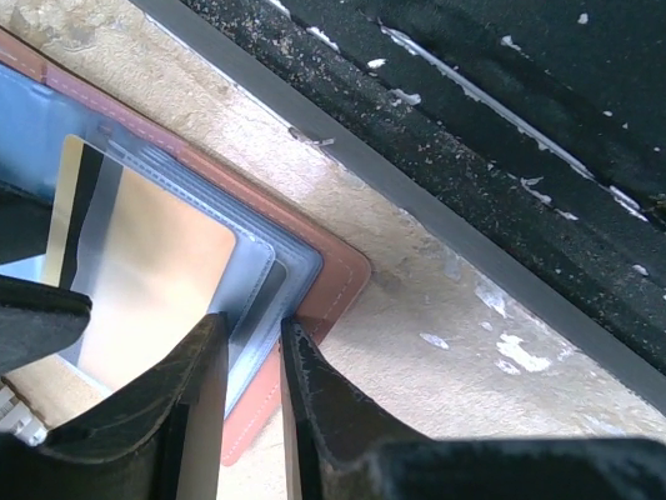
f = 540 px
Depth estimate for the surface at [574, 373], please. 134 millimeters
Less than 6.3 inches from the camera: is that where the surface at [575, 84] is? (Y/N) Y
